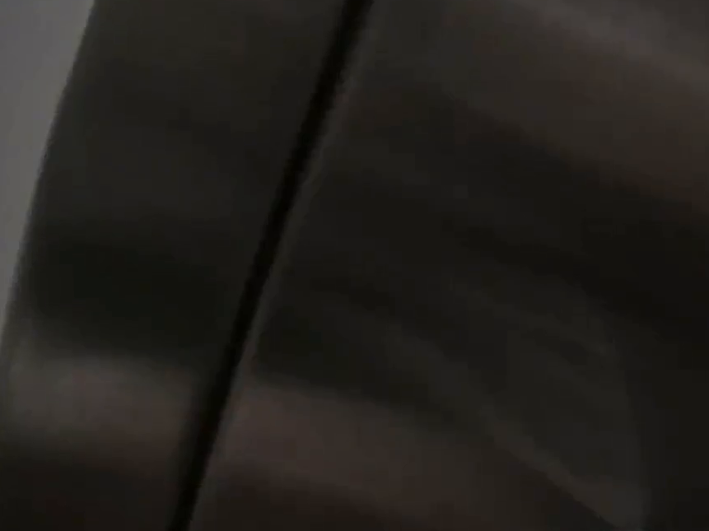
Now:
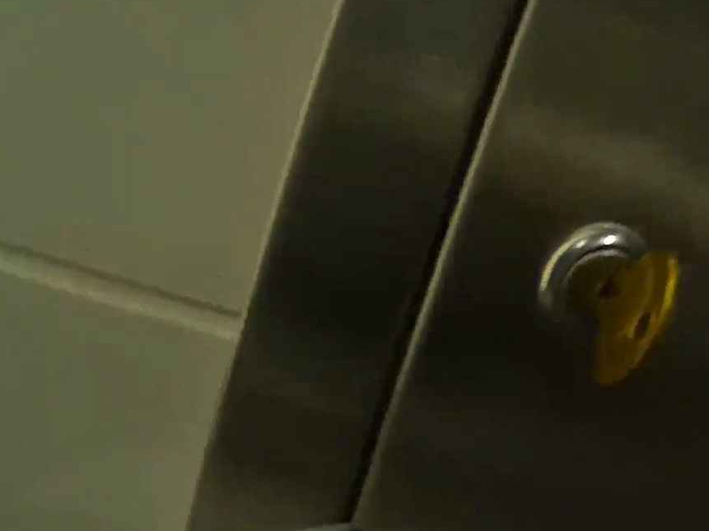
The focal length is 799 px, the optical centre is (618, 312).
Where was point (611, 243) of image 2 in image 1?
out of view
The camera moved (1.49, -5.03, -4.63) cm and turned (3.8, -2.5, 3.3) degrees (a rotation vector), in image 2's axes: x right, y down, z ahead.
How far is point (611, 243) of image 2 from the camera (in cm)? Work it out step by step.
In image 1: out of view, so can't triangulate
Depth by eye ~ 12.7 cm
